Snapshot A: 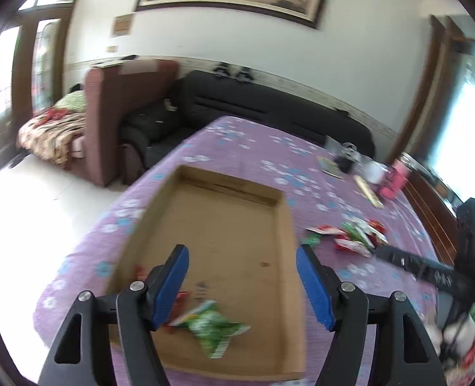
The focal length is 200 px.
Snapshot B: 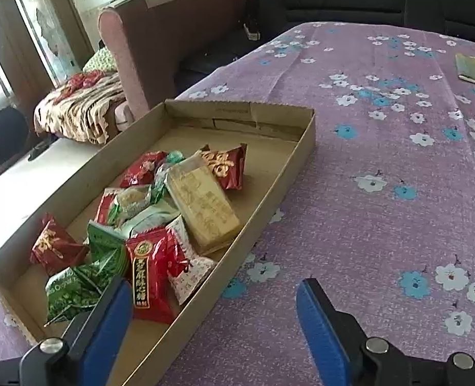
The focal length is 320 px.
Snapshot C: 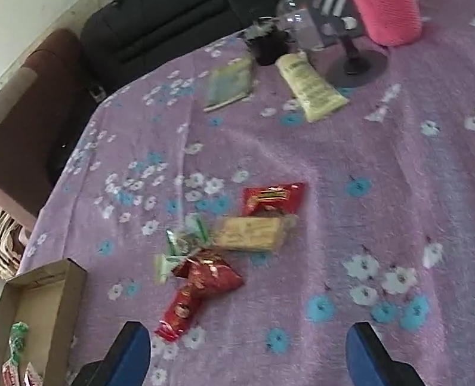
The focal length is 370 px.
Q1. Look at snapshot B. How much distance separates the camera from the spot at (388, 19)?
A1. Along the camera's viewing axis, the spot at (388, 19) is 1125 mm out.

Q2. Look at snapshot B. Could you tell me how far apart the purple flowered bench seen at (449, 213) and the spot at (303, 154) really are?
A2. Going straight from the purple flowered bench seen at (449, 213) to the spot at (303, 154) covers 137 mm.

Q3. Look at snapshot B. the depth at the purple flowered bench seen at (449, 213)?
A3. From where the picture was taken, the purple flowered bench seen at (449, 213) is about 210 mm away.

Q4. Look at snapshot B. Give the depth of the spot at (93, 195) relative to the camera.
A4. The camera sees the spot at (93, 195) at a depth of 313 mm.

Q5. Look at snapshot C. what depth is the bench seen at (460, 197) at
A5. The bench seen at (460, 197) has a depth from the camera of 254 mm.

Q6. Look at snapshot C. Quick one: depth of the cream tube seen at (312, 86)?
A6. The cream tube seen at (312, 86) lies at roughly 424 mm from the camera.

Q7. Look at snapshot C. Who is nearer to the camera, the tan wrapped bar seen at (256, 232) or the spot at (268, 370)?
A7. In the depth comparison of the tan wrapped bar seen at (256, 232) and the spot at (268, 370), the closer one is the spot at (268, 370).

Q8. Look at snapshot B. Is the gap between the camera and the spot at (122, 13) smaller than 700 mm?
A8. no

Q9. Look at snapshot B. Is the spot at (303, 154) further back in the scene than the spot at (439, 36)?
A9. no

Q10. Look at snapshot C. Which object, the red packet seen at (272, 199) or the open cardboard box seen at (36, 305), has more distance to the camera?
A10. Comparing the red packet seen at (272, 199) with the open cardboard box seen at (36, 305), the object at greater depth is the open cardboard box.

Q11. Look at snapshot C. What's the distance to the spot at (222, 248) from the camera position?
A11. The picture puts the spot at (222, 248) at a depth of 360 mm.

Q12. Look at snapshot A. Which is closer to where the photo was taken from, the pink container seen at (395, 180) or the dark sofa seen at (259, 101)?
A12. In the depth comparison of the pink container seen at (395, 180) and the dark sofa seen at (259, 101), the closer one is the pink container.

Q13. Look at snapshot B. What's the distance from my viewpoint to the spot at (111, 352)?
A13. The depth at the spot at (111, 352) is 81 mm.

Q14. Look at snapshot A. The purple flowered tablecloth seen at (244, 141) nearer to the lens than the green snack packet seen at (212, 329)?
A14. no

